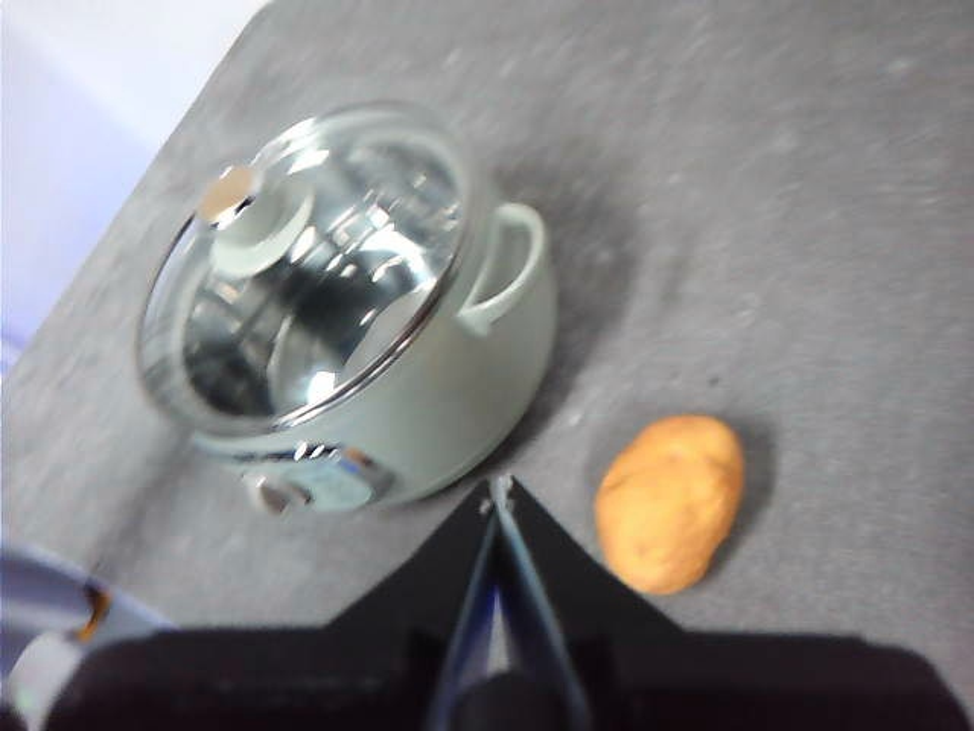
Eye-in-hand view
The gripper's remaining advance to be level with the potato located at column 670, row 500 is 16.4 cm.
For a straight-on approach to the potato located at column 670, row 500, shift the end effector 8.2 cm right and 10.6 cm down.
